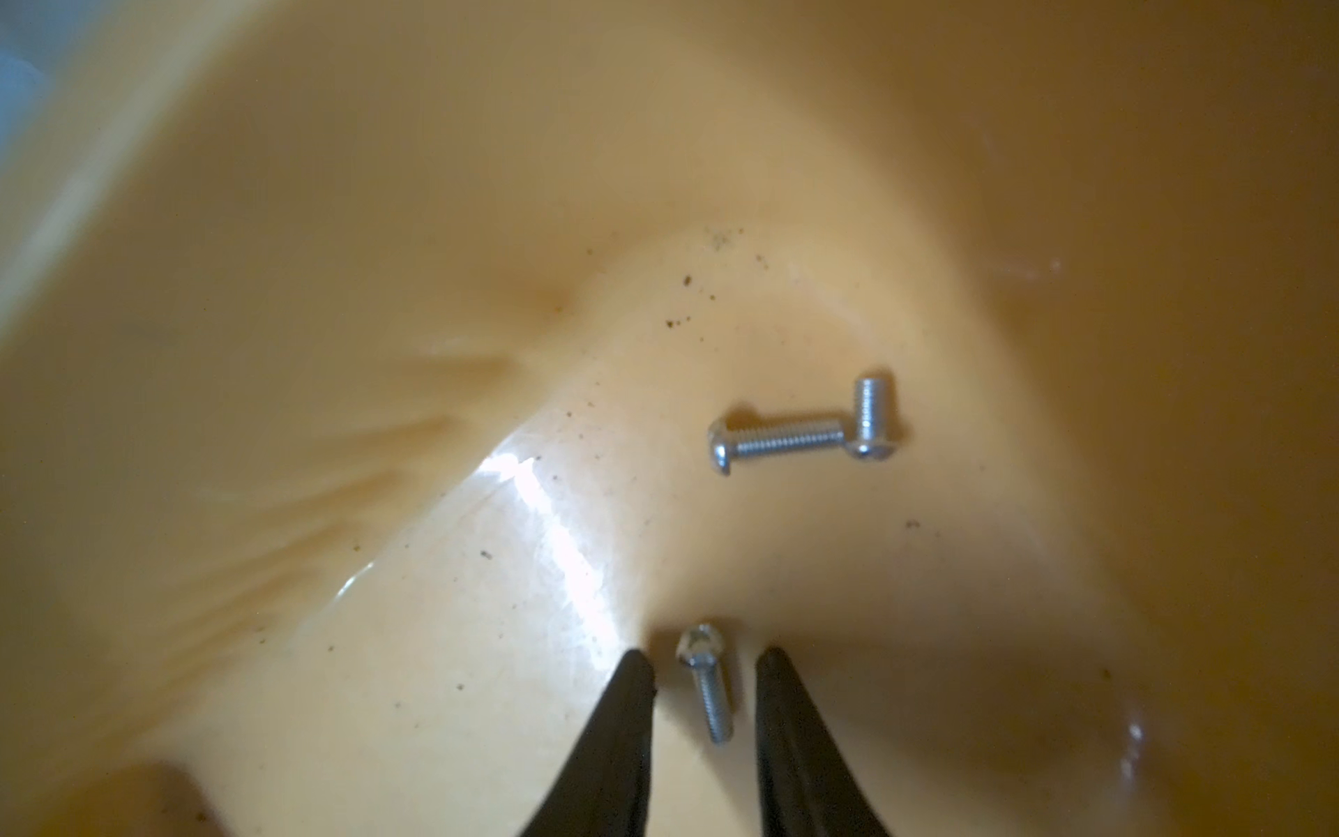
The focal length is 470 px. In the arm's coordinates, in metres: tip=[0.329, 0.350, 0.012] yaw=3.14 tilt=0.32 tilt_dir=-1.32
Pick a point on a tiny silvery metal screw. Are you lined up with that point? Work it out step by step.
Tiny silvery metal screw: at (699, 643)
Where the gripper would land: (699, 685)
Gap right in the picture ~ 0.000 m
Gap up in the picture ~ 0.010 m
Picture right, in the arm's axes = (cos(yaw), sin(yaw)) = (cos(3.14), sin(3.14)) = (-1.000, 0.002)
Picture up, in the arm's axes = (-sin(yaw), cos(yaw)) = (-0.002, -1.000)
Move = gap right * picture right + gap up * picture up = 0.000 * (-1.000, 0.002) + 0.010 * (-0.002, -1.000) = (0.000, -0.010) m
New position = tip + move = (0.329, 0.350) + (0.000, -0.010) = (0.329, 0.340) m
Distance to move = sqrt(0.000**2 + (-0.010)**2) = 0.010 m
Lined up (within 0.02 m)? 0.010 < 0.02, so yes
